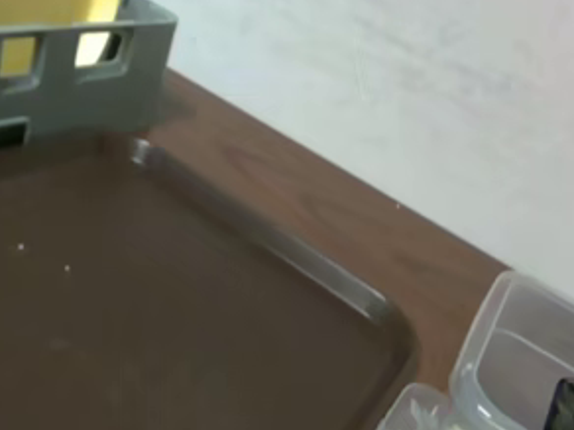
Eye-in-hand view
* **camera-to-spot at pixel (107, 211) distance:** 0.431 meters
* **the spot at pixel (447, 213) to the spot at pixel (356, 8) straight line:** 0.212 meters
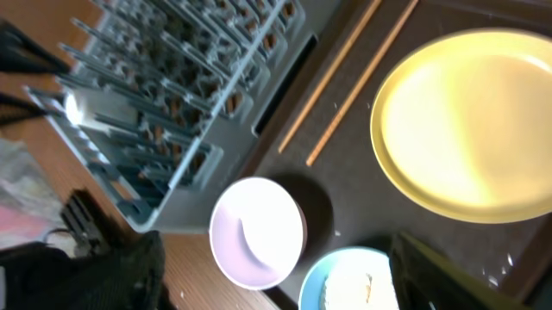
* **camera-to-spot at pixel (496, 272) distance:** 0.246 meters
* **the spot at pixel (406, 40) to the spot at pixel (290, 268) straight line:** 0.286 meters
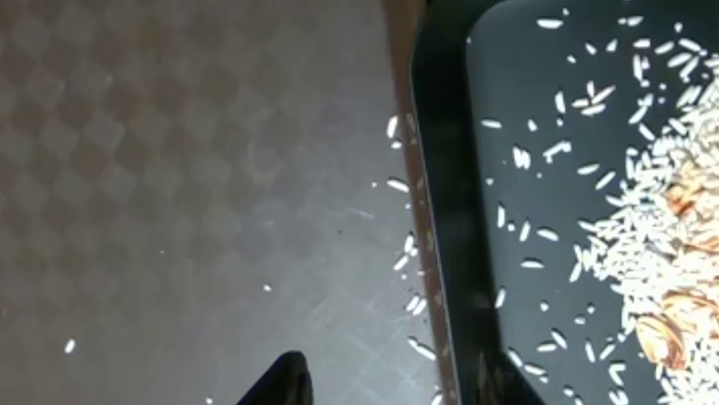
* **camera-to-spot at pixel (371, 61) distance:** 0.192 meters
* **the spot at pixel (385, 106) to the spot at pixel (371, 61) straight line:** 0.014 meters
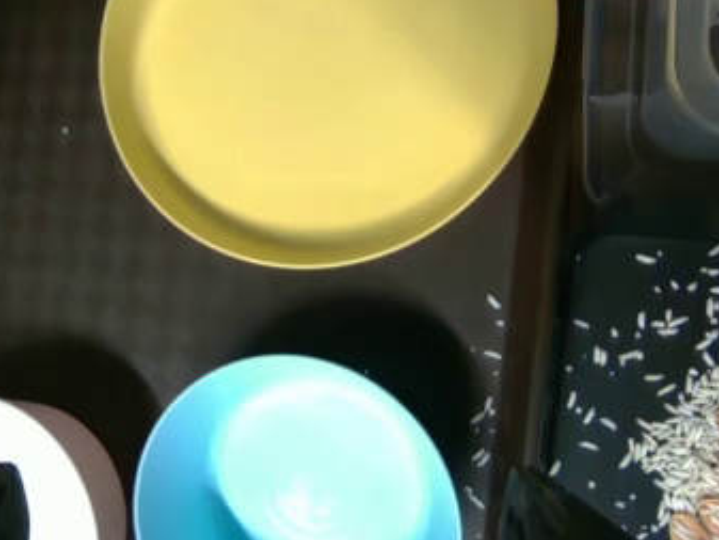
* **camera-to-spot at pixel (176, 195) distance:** 0.292 meters
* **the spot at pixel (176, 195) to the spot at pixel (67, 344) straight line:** 0.090 meters
